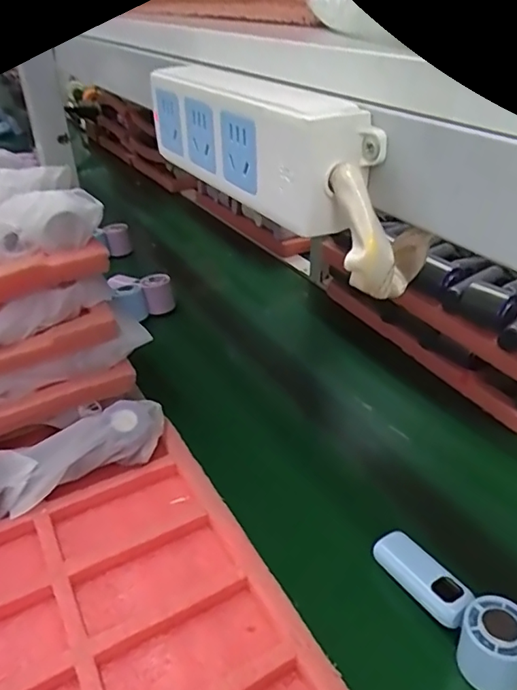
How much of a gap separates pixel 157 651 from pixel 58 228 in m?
0.439

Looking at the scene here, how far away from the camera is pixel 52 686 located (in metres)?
0.427

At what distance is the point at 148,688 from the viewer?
43.1 cm

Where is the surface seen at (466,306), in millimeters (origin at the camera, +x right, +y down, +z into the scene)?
(277, -51, 723)

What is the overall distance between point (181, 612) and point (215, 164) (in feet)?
1.247

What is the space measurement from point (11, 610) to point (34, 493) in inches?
4.61

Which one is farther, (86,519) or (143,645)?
(86,519)

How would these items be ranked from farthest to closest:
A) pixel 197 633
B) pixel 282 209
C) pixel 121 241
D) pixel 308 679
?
pixel 121 241, pixel 197 633, pixel 308 679, pixel 282 209

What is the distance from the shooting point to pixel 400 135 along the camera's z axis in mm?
216

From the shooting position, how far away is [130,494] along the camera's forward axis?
596 mm

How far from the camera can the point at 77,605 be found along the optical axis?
0.487 meters

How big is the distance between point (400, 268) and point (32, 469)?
470mm

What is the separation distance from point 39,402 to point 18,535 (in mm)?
141

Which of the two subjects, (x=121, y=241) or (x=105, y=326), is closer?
(x=105, y=326)

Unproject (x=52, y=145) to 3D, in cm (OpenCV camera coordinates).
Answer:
(-27.1, -26.3, 71.4)

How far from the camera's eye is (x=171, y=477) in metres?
0.613

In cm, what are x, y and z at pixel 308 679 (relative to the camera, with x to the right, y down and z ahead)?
(3.9, 26.2, 42.4)

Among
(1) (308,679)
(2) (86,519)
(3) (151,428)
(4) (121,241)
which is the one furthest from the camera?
(4) (121,241)

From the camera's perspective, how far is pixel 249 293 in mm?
1450

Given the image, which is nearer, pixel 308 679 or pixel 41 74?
pixel 308 679

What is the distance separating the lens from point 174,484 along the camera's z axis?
0.604 metres

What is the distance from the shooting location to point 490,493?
0.796 m

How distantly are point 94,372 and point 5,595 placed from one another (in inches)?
10.30
